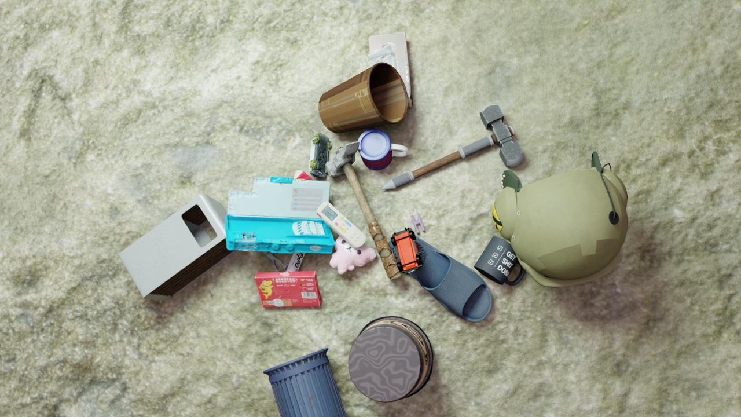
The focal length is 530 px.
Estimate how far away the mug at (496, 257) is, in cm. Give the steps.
Edge pixels: (483, 251), (523, 276)
Physical size parallel to the image plane ≈ 10.1 cm
Size in pixels = √((523 − 483)² + (276 − 251)²) = 47 px
Distance from the camera = focal length × physical size / size in pixels = 530 × 10.1 / 47 = 113.9 cm
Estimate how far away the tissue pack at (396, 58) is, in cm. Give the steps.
Edge pixels: (400, 32), (409, 107)
Physical size parallel to the image plane ≈ 17.9 cm
Size in pixels = √((409 − 400)² + (107 − 32)²) = 76 px
Distance from the camera = focal length × physical size / size in pixels = 530 × 17.9 / 76 = 124.8 cm
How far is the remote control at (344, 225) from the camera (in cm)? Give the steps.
Edge pixels: (319, 205), (362, 245)
Physical size parallel to the image plane ≈ 12.7 cm
Size in pixels = √((362 − 319)² + (245 − 205)²) = 59 px
Distance from the camera = focal length × physical size / size in pixels = 530 × 12.7 / 59 = 114.1 cm
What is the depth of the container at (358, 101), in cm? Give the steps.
Edge pixels: (325, 126), (404, 82)
Physical size parallel to the image plane ≈ 20.1 cm
Size in pixels = √((404 − 325)² + (126 − 82)²) = 90 px
Distance from the camera = focal length × physical size / size in pixels = 530 × 20.1 / 90 = 118.4 cm
